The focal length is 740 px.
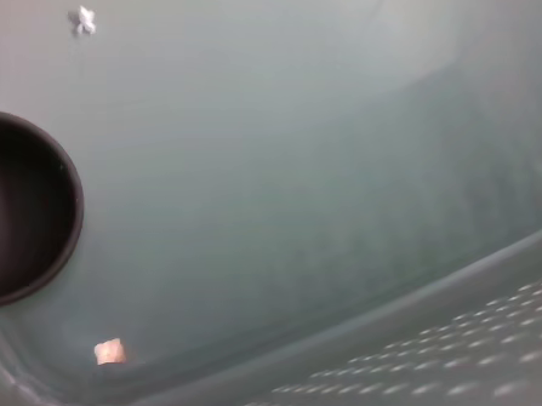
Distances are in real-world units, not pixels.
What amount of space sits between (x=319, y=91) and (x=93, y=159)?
7.2 centimetres

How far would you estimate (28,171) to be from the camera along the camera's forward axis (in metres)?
0.196

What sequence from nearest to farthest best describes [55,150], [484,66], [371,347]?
[55,150] < [371,347] < [484,66]

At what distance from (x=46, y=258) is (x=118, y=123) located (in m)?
0.047

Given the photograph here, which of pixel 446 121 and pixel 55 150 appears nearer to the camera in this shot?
pixel 55 150

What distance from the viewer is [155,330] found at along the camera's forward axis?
0.666 ft

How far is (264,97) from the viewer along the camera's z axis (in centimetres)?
22.7

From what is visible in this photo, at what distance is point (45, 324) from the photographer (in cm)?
19.7

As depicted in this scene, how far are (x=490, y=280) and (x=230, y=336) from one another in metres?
0.081

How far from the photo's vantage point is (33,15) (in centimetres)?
21.7

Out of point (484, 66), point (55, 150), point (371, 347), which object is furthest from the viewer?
point (484, 66)

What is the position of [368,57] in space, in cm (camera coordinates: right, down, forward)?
(3.1, -4.6, 23.8)

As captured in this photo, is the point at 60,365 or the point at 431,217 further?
the point at 431,217

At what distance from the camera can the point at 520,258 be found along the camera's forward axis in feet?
0.756

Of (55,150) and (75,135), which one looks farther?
(75,135)

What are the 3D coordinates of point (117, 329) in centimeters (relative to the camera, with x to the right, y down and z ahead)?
(-4.2, 3.5, 20.1)

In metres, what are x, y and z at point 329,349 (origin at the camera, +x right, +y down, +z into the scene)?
(0.017, 0.042, 0.210)

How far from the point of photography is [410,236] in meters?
0.226

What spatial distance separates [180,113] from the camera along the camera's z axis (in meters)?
0.220

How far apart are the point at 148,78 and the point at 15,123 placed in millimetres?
49

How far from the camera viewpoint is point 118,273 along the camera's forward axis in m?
0.205

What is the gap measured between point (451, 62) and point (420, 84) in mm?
14
